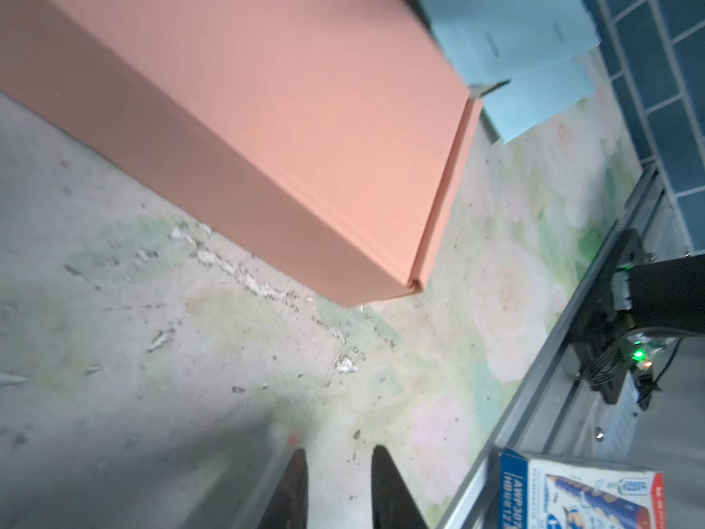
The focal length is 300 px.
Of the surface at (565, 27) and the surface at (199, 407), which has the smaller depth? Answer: The surface at (199, 407).
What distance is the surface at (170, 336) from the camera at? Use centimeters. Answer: Approximately 9.5 centimeters.
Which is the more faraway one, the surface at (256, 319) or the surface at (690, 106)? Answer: The surface at (690, 106).
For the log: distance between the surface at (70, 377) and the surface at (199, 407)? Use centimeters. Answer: Approximately 3.7 centimeters.
